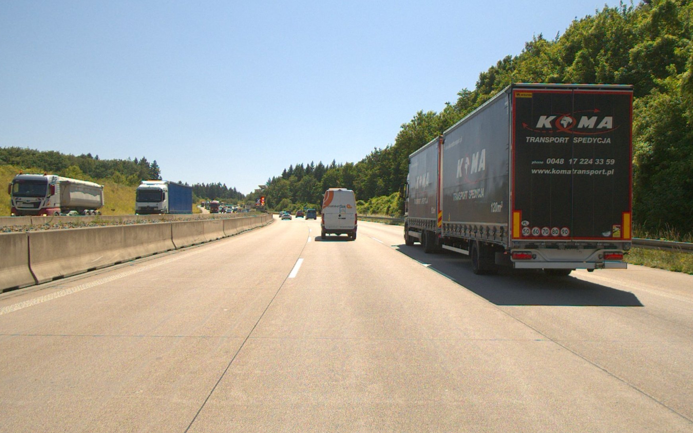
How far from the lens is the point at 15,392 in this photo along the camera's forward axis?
550 cm

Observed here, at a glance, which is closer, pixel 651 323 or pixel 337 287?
pixel 651 323

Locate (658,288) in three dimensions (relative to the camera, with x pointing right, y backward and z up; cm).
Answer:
(675, -1380, -148)

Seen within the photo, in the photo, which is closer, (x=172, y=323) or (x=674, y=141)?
(x=172, y=323)

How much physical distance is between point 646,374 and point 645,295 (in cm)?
684

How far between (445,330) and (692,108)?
799 inches

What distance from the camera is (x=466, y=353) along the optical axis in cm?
715

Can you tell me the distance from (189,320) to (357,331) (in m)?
2.51

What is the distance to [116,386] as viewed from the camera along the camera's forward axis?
5685 mm

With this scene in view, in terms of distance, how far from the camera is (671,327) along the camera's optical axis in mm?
8917

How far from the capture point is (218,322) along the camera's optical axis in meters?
8.98

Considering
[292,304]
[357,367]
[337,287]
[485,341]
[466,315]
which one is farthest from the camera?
[337,287]

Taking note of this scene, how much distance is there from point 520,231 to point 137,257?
40.1ft

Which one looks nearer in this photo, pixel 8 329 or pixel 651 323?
pixel 8 329

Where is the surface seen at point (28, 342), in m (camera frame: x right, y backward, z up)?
(-3.67, -7.42, -1.39)

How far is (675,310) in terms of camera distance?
10.6 m

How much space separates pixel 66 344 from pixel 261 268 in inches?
403

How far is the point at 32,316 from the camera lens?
9.41 meters

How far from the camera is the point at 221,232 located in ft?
118

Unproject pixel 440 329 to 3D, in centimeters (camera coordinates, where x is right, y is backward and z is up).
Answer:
(125, -855, -144)

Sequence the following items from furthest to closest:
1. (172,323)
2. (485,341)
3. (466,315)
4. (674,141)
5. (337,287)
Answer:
(674,141), (337,287), (466,315), (172,323), (485,341)

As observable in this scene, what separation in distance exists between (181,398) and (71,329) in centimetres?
362

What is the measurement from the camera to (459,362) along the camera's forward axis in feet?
22.2
